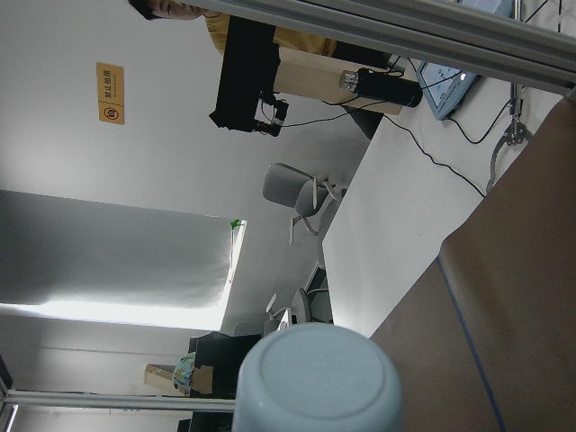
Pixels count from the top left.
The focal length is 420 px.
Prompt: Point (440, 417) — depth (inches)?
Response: 28.8 inches

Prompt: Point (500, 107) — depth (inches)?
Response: 32.8 inches

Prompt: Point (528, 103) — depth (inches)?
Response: 29.8 inches

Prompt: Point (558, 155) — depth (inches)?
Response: 21.9 inches

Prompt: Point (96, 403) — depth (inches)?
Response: 46.9 inches

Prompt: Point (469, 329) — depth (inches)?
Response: 27.0 inches

